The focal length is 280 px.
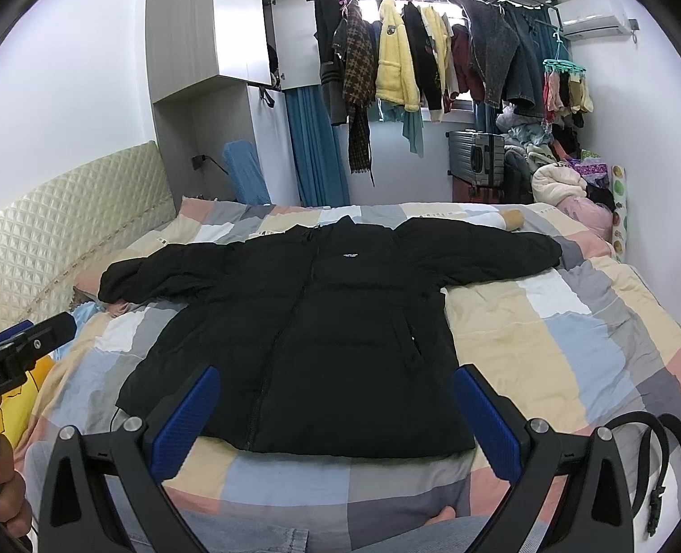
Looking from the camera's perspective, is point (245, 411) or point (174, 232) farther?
point (174, 232)

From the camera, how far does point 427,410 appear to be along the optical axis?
282 millimetres

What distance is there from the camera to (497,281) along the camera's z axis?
0.57m

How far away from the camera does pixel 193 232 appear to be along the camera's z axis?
3.370 ft

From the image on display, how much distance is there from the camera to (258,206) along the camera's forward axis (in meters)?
1.25

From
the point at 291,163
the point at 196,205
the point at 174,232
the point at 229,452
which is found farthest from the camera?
the point at 291,163

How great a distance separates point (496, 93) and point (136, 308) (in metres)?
1.95

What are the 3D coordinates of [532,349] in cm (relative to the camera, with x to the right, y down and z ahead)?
(34.3, 12.6, 39.5)

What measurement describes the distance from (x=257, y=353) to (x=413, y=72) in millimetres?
1409

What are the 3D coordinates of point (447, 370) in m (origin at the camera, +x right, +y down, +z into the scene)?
(0.143, 0.123, 0.333)

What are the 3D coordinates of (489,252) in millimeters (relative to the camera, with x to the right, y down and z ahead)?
(349, -58, 579)

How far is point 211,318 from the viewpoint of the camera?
52.9 centimetres

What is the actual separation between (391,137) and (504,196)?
1.08 meters

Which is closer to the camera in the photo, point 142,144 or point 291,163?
point 142,144

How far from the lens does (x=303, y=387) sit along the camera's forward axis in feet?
1.10

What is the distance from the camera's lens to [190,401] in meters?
0.08

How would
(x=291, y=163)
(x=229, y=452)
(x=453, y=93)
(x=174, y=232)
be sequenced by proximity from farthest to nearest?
(x=291, y=163)
(x=453, y=93)
(x=174, y=232)
(x=229, y=452)

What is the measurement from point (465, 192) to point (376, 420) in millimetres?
2133

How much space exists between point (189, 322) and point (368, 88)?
51.37 inches

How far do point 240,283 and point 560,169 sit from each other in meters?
2.01

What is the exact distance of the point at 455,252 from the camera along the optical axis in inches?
23.52

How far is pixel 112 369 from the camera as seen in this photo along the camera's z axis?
1.423ft

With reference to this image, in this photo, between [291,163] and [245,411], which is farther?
[291,163]
